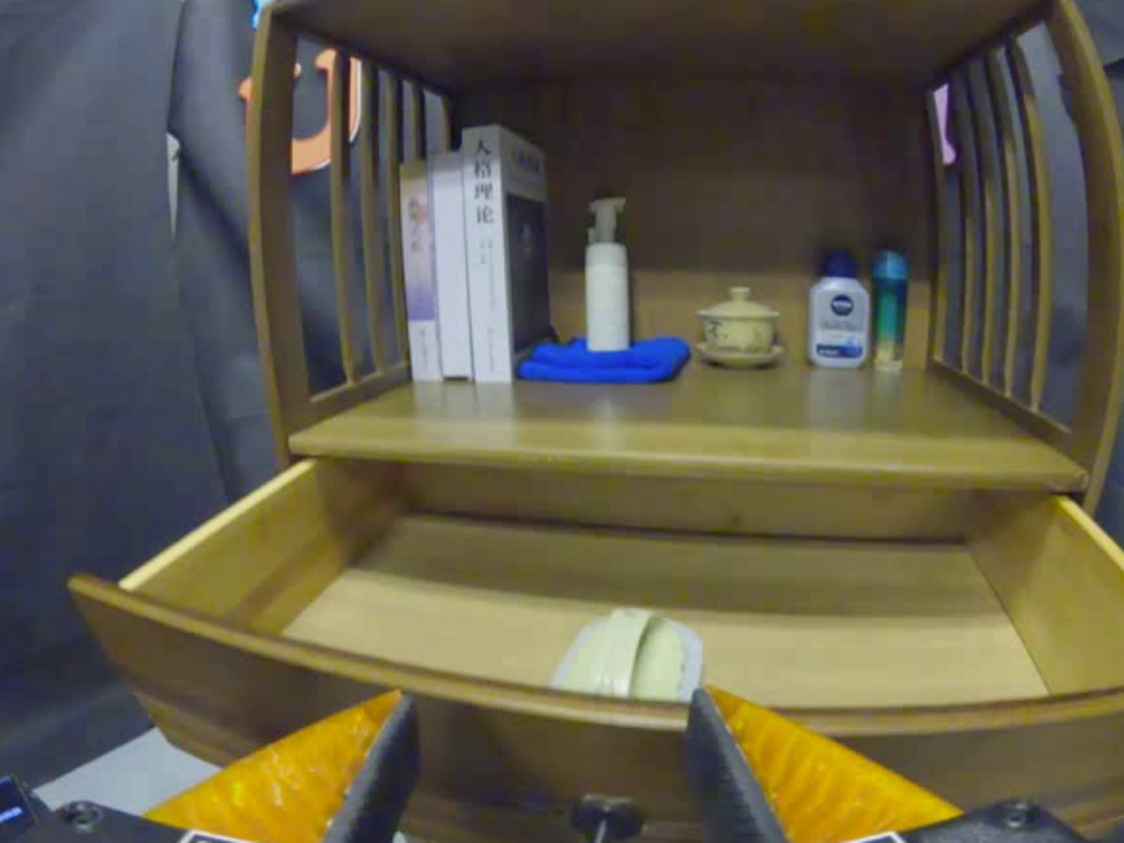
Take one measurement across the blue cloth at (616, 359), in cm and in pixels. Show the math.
True size ≈ 14.8 cm
Edges: (524, 359), (686, 359)
Size in pixels = 686 - 524 = 162 px
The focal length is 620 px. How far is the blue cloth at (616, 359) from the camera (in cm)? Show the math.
Distance from the camera = focal length × true size / size in pixels = 620 × 14.8 / 162 = 56.6 cm
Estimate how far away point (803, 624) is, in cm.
36.1
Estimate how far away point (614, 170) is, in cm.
60.8
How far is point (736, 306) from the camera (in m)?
0.581
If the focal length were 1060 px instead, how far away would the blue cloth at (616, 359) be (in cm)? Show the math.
Distance from the camera = focal length × true size / size in pixels = 1060 × 14.8 / 162 = 96.8 cm
